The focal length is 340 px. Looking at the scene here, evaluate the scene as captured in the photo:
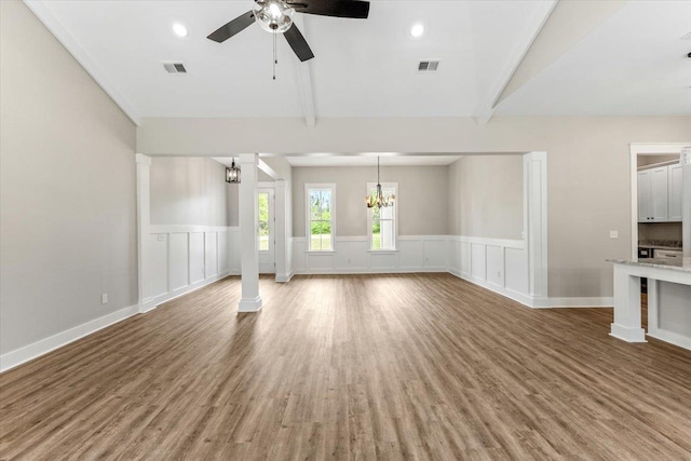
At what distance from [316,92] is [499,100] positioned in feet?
8.43

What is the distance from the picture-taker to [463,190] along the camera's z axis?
8.43 m

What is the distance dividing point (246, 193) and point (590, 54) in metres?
4.58

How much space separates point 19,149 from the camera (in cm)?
323

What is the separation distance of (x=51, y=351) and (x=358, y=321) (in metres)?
3.40

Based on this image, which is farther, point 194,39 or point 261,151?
point 261,151

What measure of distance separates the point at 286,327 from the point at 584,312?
13.9 ft

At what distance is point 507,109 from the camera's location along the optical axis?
197 inches

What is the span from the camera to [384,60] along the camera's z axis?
435 cm

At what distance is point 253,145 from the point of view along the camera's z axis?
206 inches

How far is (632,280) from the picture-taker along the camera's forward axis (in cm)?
366

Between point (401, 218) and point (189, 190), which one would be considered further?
point (401, 218)

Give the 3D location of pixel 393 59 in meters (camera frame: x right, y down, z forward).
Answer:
(0.62, -2.18, 4.33)

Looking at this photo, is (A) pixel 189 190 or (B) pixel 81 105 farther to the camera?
(A) pixel 189 190

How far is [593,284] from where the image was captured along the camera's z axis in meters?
5.21

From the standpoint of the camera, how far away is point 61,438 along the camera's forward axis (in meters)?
2.01

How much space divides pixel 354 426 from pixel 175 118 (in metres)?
5.00

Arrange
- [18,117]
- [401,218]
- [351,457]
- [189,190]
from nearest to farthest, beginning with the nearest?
[351,457] < [18,117] < [189,190] < [401,218]

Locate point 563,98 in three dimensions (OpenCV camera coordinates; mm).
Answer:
(2985, -1807, 4637)

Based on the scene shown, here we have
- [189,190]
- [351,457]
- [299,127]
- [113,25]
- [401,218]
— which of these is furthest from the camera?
[401,218]

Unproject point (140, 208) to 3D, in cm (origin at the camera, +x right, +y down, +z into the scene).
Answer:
(-310, -33, 511)

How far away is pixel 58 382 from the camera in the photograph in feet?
9.09

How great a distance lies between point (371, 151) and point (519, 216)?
280 centimetres
